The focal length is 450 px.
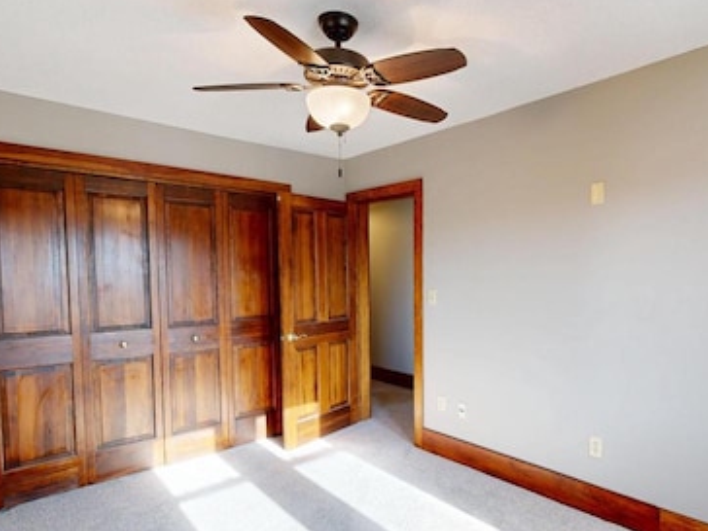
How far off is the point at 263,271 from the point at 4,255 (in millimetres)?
1592

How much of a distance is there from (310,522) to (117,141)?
2.76 metres

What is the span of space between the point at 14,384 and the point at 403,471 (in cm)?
249

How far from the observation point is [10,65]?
271cm

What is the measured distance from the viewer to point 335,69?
181cm

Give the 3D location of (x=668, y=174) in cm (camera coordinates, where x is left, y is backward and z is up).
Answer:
(-163, -214, 47)

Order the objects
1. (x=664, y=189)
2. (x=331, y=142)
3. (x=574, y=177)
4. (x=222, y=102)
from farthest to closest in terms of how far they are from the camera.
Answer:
1. (x=331, y=142)
2. (x=222, y=102)
3. (x=574, y=177)
4. (x=664, y=189)

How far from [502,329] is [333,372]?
5.58 ft

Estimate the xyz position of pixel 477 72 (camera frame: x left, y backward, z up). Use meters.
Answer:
(-0.69, -2.45, 1.04)

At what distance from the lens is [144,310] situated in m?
3.49

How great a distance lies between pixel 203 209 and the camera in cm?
371

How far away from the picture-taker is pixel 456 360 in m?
3.34

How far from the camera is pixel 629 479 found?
223 centimetres

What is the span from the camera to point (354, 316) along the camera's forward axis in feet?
13.9

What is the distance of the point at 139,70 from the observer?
106 inches

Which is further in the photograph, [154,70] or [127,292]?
[127,292]

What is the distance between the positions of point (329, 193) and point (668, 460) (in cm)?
333

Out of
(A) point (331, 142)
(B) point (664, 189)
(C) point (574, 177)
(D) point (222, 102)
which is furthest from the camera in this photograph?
(A) point (331, 142)

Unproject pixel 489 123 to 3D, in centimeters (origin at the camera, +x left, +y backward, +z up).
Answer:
(-97, -310, 98)

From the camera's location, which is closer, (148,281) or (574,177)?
(574,177)

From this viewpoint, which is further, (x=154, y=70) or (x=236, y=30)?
(x=154, y=70)

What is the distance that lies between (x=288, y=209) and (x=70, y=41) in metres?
1.74

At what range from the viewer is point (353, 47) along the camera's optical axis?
7.50 ft
